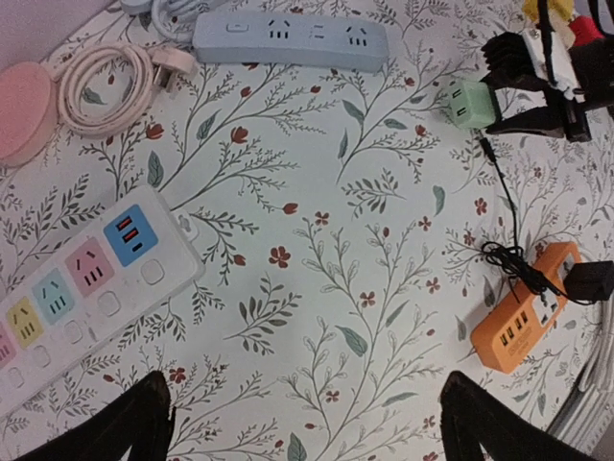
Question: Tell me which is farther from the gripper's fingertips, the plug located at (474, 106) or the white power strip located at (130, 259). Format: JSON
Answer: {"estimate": "plug"}

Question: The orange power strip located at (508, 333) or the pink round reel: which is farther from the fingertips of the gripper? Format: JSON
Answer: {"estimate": "pink round reel"}

